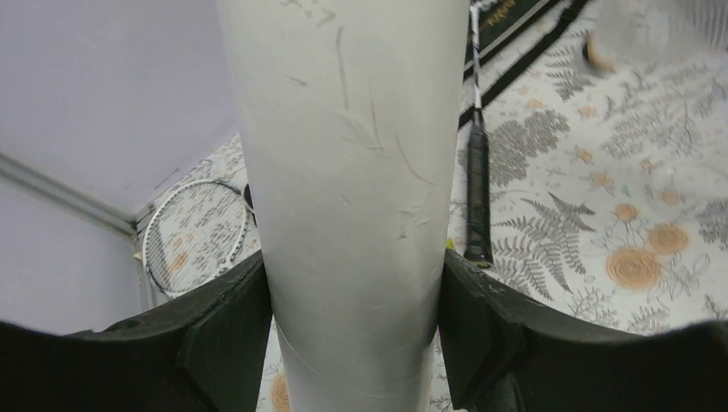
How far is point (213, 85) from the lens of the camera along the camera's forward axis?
64.5 centimetres

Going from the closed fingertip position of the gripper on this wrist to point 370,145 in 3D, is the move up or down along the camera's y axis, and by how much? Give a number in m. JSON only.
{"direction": "up", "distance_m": 0.033}

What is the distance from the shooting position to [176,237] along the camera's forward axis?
2.032 ft

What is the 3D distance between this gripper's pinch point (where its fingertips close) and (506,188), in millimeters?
313

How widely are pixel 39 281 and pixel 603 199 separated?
70.4 centimetres

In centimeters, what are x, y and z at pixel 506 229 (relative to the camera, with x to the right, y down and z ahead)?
(14.9, 2.1, 39.2)

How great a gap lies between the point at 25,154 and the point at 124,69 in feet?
0.688

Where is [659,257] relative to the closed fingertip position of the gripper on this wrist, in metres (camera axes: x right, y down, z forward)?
(0.261, 0.023, 0.173)

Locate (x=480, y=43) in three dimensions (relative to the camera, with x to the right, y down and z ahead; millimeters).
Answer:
(165, -241, 530)

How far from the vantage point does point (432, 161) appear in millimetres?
88

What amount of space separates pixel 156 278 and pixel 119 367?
61.7cm

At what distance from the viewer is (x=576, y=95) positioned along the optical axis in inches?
17.16

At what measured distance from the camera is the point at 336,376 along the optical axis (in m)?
0.115

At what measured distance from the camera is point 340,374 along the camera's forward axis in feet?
0.375

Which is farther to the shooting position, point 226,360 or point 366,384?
point 366,384

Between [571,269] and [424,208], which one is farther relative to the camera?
[571,269]

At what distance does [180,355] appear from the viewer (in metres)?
0.067

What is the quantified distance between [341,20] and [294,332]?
0.088 metres

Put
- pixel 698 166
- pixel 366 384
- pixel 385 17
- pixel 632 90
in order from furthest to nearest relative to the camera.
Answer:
pixel 632 90 → pixel 698 166 → pixel 366 384 → pixel 385 17

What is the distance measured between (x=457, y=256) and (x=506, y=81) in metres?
0.435

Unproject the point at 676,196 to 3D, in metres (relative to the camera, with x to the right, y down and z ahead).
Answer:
(0.289, -0.013, 0.340)

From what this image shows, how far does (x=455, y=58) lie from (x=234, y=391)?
0.097m

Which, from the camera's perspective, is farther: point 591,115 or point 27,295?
point 27,295

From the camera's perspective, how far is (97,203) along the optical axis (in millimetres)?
677

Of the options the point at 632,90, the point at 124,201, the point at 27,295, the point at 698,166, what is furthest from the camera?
the point at 124,201

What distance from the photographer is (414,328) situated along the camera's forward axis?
0.366 feet

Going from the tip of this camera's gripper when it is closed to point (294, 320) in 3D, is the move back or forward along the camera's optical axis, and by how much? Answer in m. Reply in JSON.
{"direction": "back", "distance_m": 0.039}
